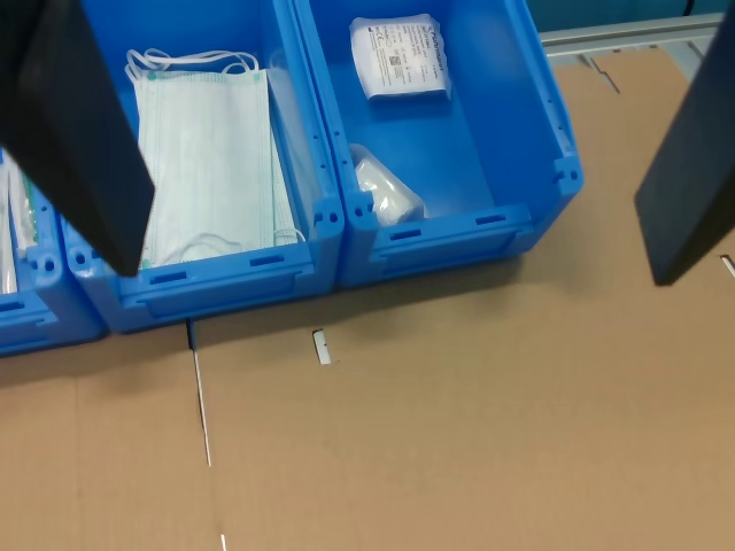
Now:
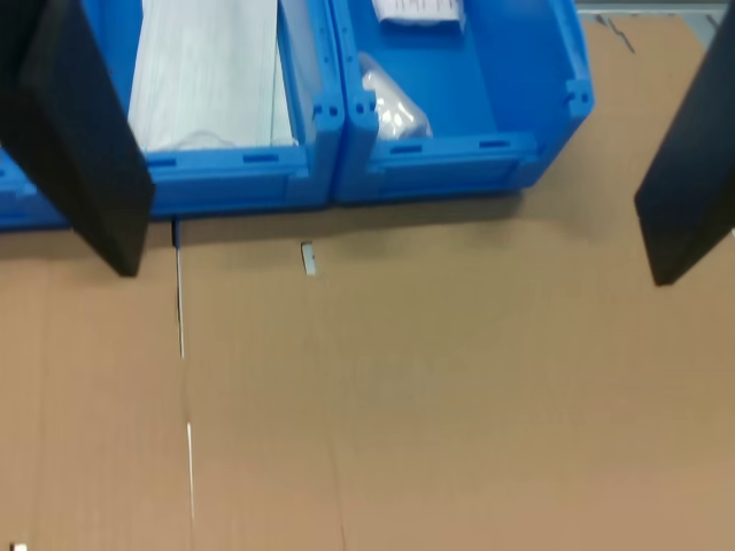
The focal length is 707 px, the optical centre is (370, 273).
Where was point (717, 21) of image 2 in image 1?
[701, 50]
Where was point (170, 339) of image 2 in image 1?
[196, 445]
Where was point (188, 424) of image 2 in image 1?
[222, 535]
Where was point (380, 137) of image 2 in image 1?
[379, 223]
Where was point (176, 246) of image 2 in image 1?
[193, 348]
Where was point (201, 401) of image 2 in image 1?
[232, 507]
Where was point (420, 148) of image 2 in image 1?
[419, 232]
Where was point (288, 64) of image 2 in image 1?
[284, 153]
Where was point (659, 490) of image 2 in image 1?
out of view
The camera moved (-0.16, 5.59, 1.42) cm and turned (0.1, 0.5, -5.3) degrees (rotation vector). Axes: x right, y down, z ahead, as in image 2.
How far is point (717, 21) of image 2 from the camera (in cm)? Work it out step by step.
Same point in image 1: (701, 50)
Lens distortion: small
With the camera's turn undone = (701, 50) rotated by (-0.1, -0.5, 5.3) degrees = (712, 83)
Disparity in y = 83 - 21 = 62 px
Pixels from centre = 83 - 273 = -190 px
Depth = (focal length * move down - pixels from centre * move ahead) / disparity = (707 * 5.59 - (-190) * 1.42) / 62 = (3952.13 - (-269.8)) / 62 = 4221.93 / 62 = 68.1 cm
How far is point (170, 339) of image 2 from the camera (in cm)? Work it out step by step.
Same point in image 1: (196, 445)
Lens distortion: small
With the camera's turn undone = (196, 445) rotated by (-0.1, -0.5, 5.3) degrees = (174, 430)
Disparity in y = 430 - 339 = 91 px
Pixels from centre = 430 - 273 = 157 px
Depth = (focal length * move down - pixels from centre * move ahead) / disparity = (707 * 5.59 - 157 * 1.42) / 91 = (3952.13 - 222.94) / 91 = 3729.19 / 91 = 41.0 cm
